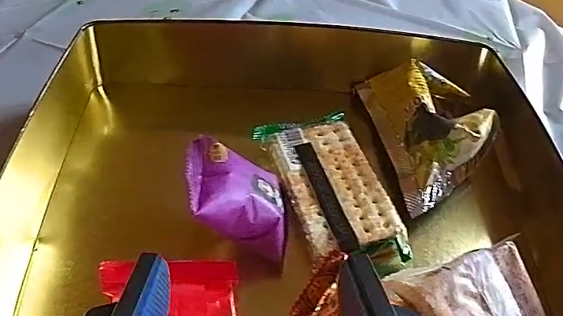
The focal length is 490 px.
<question>Any purple packet in view? Return a boolean.</question>
<answer>True</answer>
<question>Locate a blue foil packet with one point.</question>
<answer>Blue foil packet not visible</answer>
<question>Locate a cracker pack and estimate the distance from the camera (cm).</question>
<answer><339, 189>, 24.2 cm</answer>
